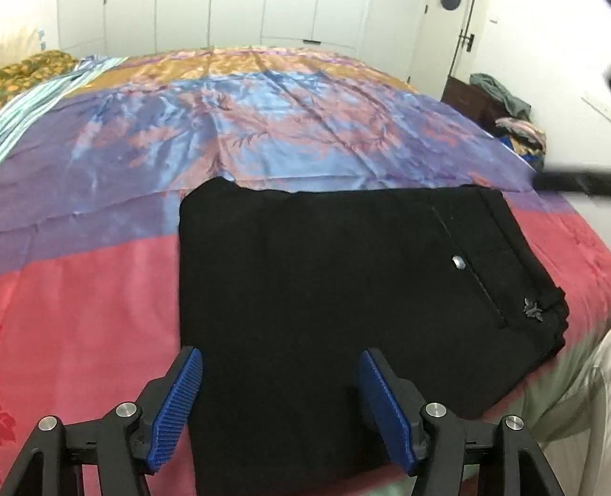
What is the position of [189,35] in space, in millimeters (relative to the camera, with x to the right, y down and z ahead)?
(-780, -1590, 1575)

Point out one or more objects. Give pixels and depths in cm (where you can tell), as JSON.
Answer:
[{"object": "black pants", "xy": [353, 304], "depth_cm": 16.7}, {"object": "satin bedspread", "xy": [71, 247], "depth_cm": 21.4}, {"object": "orange patterned blanket", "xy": [0, 82]}]

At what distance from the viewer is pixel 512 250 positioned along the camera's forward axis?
214 millimetres

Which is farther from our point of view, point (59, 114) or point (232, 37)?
point (232, 37)

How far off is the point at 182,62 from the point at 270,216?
1046 mm

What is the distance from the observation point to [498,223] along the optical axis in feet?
0.763

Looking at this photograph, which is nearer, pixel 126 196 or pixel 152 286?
pixel 152 286

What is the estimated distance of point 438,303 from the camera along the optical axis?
0.173 metres

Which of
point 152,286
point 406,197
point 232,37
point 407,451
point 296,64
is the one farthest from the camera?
point 232,37

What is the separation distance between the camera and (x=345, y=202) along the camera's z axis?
23.2 cm

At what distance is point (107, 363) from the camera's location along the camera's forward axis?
148 millimetres

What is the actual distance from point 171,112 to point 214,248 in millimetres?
412

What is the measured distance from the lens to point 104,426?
5.6 centimetres

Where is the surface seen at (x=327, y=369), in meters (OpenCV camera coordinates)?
(0.012, 0.063, 0.142)

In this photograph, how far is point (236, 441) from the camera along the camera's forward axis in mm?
118

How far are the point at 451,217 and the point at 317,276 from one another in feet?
0.450

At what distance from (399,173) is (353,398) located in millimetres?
335

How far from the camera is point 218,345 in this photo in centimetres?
14.3
